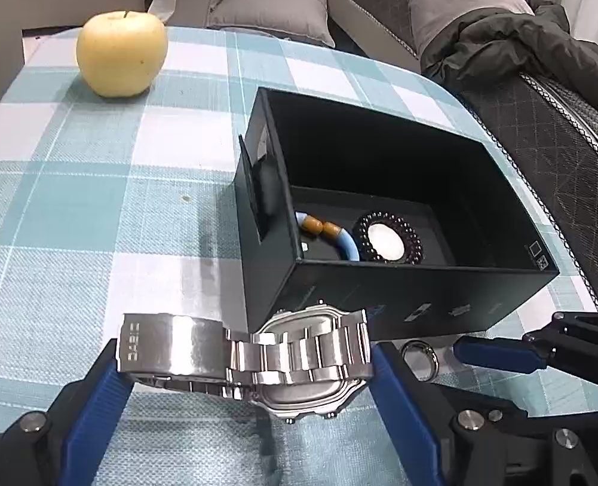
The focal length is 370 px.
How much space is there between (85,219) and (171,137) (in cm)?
9.5

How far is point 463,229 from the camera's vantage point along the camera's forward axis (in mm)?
260

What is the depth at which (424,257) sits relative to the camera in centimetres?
25.3

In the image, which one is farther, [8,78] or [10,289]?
[8,78]

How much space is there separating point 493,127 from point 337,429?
82.5 centimetres

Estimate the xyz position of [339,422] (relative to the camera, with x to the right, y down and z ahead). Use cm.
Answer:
(2.2, 8.6, 16.3)

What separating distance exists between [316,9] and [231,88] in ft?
4.179

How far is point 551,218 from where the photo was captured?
0.624 m

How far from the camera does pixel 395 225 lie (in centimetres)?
25.5

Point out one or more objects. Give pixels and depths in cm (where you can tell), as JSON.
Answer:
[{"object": "round table", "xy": [41, 205], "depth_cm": 17.8}, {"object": "yellow apple", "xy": [122, 53], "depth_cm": 21.8}, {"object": "silver metal watch", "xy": [250, 361], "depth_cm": 11.3}, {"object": "black box", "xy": [393, 289], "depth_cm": 15.0}, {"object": "dark jacket", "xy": [549, 50]}]

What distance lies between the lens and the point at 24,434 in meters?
0.055

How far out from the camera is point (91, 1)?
89.3 cm

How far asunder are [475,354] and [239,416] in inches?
5.45

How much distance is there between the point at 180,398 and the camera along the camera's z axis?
0.479 ft

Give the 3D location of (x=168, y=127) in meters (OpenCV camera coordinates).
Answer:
(-0.096, -0.088, 0.255)

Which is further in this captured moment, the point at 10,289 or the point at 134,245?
the point at 134,245

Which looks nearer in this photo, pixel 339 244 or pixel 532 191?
pixel 339 244

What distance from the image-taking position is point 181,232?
201mm
